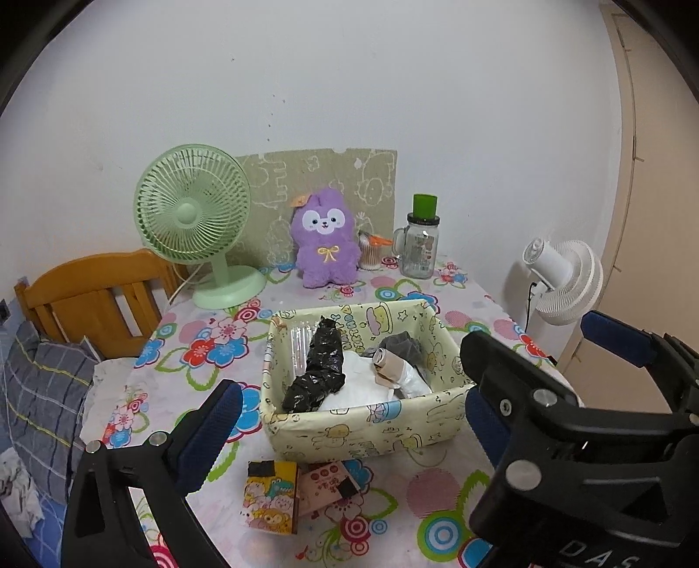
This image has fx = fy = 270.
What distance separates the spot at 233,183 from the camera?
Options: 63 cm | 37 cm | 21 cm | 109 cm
37 cm
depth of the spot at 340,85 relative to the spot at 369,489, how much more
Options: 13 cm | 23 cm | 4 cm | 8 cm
23 cm
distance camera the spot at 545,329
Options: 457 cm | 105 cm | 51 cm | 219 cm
105 cm
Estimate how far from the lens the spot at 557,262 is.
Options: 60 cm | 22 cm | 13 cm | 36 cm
60 cm
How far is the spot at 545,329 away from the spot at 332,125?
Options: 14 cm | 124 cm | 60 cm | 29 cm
124 cm
